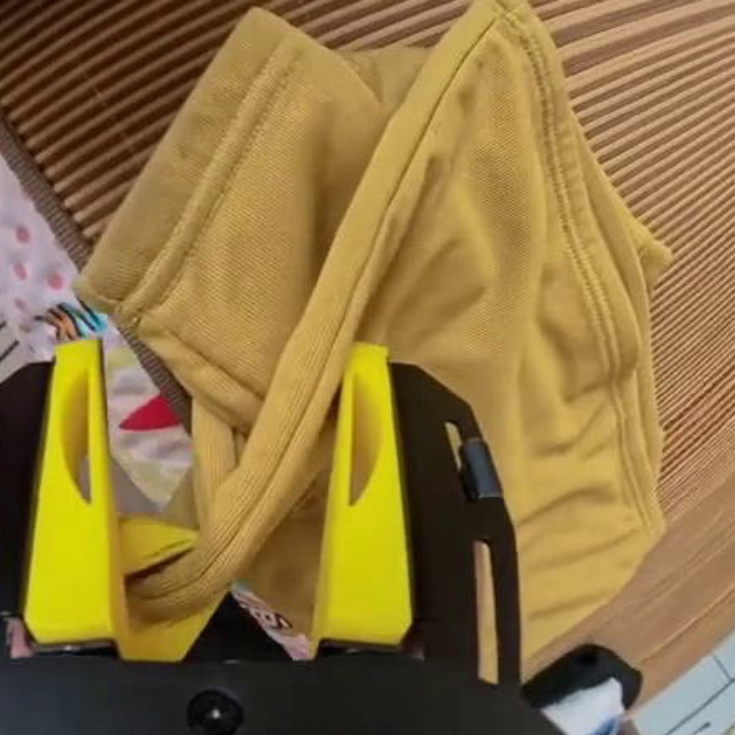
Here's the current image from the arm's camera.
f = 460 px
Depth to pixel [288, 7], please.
16.1 cm
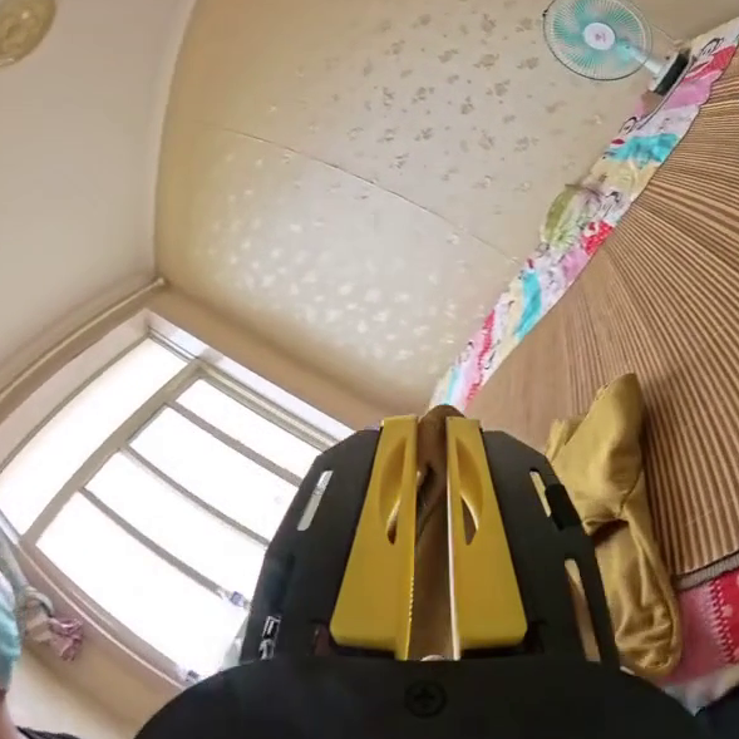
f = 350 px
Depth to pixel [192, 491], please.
220.2 cm
